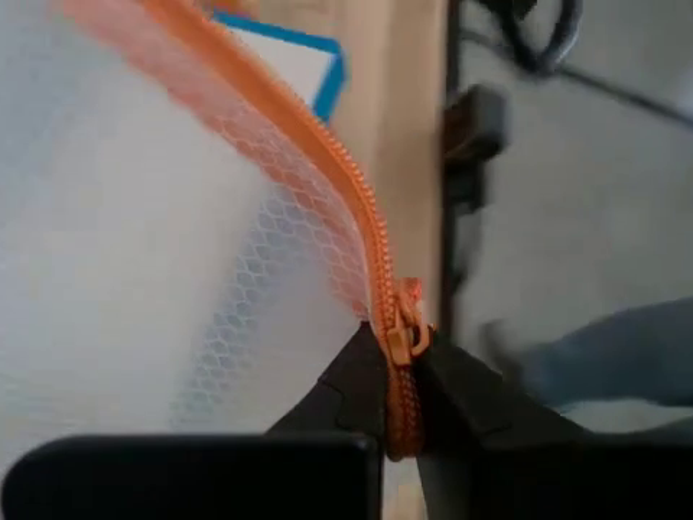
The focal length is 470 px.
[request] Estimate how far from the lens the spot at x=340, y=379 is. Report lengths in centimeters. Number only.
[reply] 7.4
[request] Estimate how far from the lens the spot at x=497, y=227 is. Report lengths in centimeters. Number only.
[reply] 145.4
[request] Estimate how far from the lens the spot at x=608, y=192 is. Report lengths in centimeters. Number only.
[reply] 168.4
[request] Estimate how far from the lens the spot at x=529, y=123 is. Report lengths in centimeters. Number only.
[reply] 165.3
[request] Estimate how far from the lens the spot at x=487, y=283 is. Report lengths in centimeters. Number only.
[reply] 137.8
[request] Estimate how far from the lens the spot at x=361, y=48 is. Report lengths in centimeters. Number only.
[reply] 37.0
